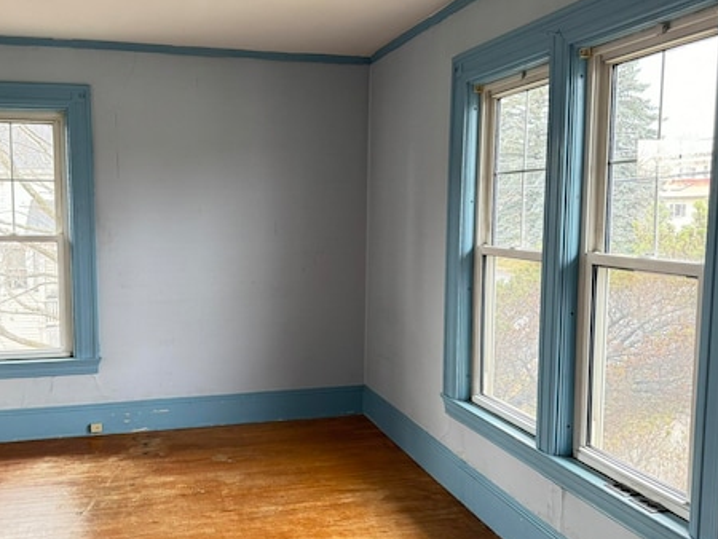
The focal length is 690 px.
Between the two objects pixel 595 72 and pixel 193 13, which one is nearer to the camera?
pixel 595 72

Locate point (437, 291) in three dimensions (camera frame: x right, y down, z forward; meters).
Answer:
(0.43, 0.12, 3.83)

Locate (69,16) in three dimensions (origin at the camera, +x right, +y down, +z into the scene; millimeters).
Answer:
(-1573, -1375, 3663)

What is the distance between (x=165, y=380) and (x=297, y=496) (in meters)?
1.46

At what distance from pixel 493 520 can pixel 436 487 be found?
1.73ft

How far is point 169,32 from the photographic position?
4.05m

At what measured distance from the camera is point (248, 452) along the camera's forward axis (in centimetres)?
422

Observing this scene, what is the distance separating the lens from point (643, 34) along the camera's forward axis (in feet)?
8.03

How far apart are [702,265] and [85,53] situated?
3.67m

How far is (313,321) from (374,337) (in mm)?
440

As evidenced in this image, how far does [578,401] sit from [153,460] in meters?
2.50

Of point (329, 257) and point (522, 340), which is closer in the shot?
point (522, 340)

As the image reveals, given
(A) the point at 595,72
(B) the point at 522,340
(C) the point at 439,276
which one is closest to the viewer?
(A) the point at 595,72

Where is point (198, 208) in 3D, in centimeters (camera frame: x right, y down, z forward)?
(-107, -41, 455)

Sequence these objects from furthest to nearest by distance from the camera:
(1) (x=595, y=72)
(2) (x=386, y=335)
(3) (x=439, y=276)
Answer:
(2) (x=386, y=335) → (3) (x=439, y=276) → (1) (x=595, y=72)

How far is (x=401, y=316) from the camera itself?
437cm

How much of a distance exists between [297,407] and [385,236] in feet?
4.50

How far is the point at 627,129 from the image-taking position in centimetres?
258

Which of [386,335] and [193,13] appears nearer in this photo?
[193,13]

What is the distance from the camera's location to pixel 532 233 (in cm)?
317

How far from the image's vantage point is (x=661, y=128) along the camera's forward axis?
242cm

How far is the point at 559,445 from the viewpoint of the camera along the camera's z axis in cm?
285

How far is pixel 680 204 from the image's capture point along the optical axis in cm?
234
